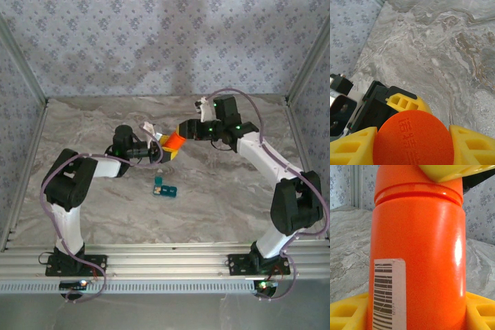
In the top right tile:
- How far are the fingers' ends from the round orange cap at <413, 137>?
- 0.01 meters.
